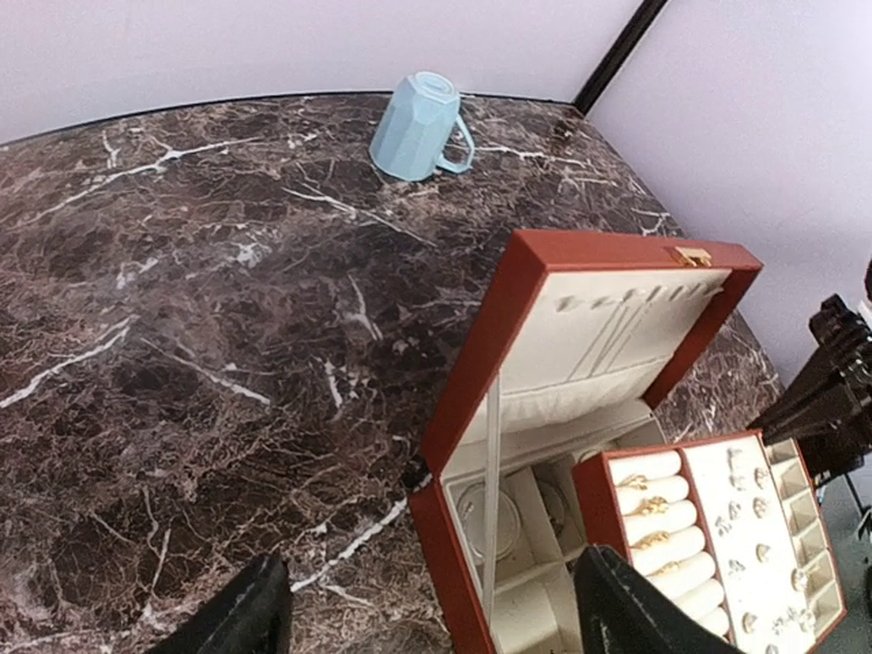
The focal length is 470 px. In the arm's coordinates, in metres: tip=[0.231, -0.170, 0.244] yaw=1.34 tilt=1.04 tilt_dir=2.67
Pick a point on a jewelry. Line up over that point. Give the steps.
Jewelry: pixel (658, 537)
Spot straight below the gripper: (303, 586)
Offset right in the image ≈ 0.130 m
Offset up in the image ≈ 0.012 m
Image right, in the arm's axes = (cos(yaw), sin(yaw)) = (cos(1.34), sin(1.34)) = (0.229, 0.973)
Image up, in the arm's axes = (-sin(yaw), cos(yaw)) = (-0.973, 0.229)
Move = offset right * image right + offset up * image up = 0.130 * (0.229, 0.973) + 0.012 * (-0.973, 0.229) = (0.018, 0.129) m
New position = tip + move = (0.231, -0.170) + (0.018, 0.129) = (0.249, -0.041) m
Length of the move = sqrt(0.018^2 + 0.129^2) = 0.130 m
Lined up to begin with (within 0.02 m)? 0.130 >= 0.02, so no
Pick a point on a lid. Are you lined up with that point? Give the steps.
Lid: pixel (594, 320)
Spot straight below the gripper: (303, 586)
Offset right in the image ≈ 0.132 m
Offset up in the image ≈ 0.142 m
Image right, in the arm's axes = (cos(yaw), sin(yaw)) = (cos(1.34), sin(1.34)) = (0.229, 0.973)
Image up, in the arm's axes = (-sin(yaw), cos(yaw)) = (-0.973, 0.229)
Move = offset right * image right + offset up * image up = 0.132 * (0.229, 0.973) + 0.142 * (-0.973, 0.229) = (-0.108, 0.161) m
New position = tip + move = (0.231, -0.170) + (-0.108, 0.161) = (0.123, -0.009) m
Length of the move = sqrt((-0.108)^2 + 0.161^2) = 0.194 m
Lined up (within 0.02 m)? 0.194 >= 0.02, so no
